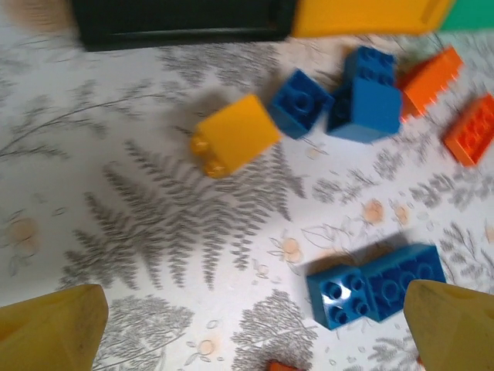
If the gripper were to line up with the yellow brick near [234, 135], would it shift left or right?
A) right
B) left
B
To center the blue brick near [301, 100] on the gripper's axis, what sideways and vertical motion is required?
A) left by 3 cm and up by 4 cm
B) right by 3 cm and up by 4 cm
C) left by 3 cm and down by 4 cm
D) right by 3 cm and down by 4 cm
B
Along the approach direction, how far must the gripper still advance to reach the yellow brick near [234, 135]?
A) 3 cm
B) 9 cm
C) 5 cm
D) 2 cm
B
